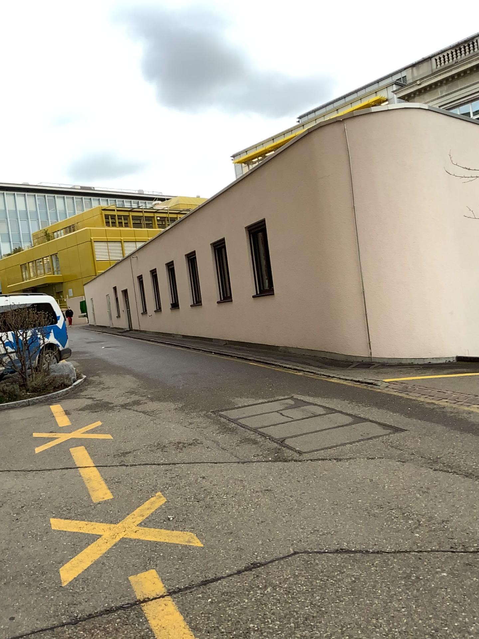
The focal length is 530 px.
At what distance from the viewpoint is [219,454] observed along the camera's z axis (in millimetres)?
4781

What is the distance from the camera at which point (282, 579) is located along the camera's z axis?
2.66m

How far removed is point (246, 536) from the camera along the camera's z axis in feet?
10.3

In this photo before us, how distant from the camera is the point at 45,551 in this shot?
319cm

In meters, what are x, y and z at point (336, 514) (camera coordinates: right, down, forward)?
(0.62, 1.27, 3.35)

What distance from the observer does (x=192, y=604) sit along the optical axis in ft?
8.22

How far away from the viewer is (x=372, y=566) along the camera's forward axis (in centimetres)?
270

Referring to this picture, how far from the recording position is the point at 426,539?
294cm

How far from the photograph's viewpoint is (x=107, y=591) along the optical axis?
8.76 feet

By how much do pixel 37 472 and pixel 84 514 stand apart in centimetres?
116

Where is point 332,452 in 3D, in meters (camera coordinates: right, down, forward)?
(0.81, 1.21, 4.60)

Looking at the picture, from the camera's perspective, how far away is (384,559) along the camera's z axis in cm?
276

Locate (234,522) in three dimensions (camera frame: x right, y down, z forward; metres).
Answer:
(-0.02, 1.33, 3.37)

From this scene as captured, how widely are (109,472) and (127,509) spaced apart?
78cm
